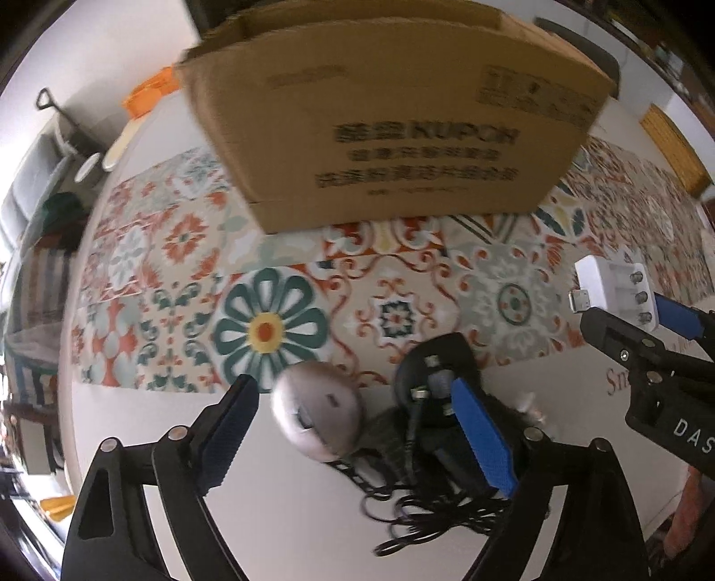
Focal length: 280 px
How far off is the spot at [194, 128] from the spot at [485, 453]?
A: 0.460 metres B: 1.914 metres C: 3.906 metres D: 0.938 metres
A

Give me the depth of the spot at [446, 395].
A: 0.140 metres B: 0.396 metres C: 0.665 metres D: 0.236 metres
A

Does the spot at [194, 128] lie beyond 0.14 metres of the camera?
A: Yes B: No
A

